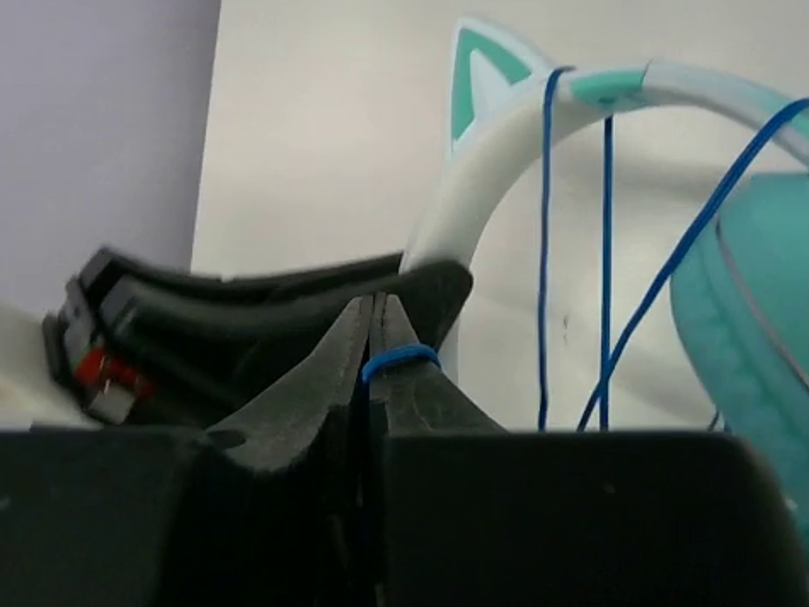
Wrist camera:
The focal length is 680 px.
> The teal over-ear headphones sits on which side of the fingers, left or right?
right
> Say the depth of the teal ear cup at [777, 289]. (Unit: metres)
0.126
> What's the depth to the teal over-ear headphones? (Unit: metres)
0.125
> Should the end effector go left or right so it's aligned with the teal ear cup at [777, 289]?
right
